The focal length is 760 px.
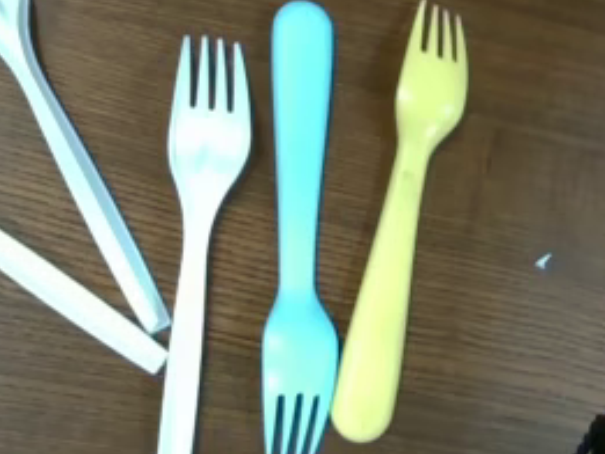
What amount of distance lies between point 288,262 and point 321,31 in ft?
0.269

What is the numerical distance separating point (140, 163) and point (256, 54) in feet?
0.189

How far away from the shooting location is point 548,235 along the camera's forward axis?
0.288m

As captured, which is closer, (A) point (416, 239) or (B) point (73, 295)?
(B) point (73, 295)

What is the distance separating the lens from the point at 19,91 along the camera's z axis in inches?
9.65

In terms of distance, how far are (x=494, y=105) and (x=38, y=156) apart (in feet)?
0.549

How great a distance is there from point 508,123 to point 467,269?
0.190 feet

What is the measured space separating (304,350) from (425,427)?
5.4cm

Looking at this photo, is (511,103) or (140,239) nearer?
(140,239)

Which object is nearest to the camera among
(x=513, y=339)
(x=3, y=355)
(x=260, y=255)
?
(x=3, y=355)

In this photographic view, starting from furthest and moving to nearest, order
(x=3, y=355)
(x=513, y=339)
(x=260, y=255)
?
(x=513, y=339), (x=260, y=255), (x=3, y=355)

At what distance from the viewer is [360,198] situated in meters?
0.271

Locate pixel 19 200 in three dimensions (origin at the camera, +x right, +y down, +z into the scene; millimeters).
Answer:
(-94, -9, 242)

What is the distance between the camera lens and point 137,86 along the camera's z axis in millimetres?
256

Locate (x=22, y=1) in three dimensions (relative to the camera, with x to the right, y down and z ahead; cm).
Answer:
(-9.5, -7.7, 24.4)

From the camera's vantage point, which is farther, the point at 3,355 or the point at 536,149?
the point at 536,149

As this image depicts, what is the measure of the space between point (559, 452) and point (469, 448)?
0.034m

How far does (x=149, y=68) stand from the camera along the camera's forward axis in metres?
0.257

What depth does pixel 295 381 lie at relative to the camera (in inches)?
9.82

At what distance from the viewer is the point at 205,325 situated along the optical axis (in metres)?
0.254

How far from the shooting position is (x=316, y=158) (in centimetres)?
26.3

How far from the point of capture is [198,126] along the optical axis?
0.246 m

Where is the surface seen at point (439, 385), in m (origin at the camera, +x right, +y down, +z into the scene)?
(0.047, 0.055, 0.272)
